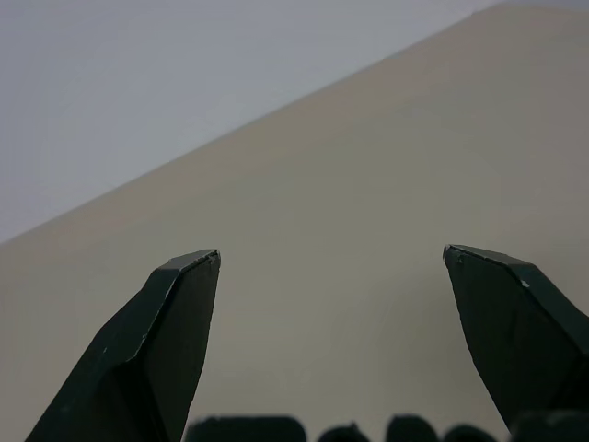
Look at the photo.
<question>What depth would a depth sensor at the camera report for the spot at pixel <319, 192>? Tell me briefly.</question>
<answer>Looks like 35.0 centimetres.</answer>
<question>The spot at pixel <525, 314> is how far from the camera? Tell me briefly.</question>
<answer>About 6.9 centimetres from the camera.</answer>
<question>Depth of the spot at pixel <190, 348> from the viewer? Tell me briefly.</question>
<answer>Estimated at 7.7 centimetres.</answer>
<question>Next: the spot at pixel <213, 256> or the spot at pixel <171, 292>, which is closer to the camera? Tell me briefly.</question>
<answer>The spot at pixel <171, 292>.</answer>
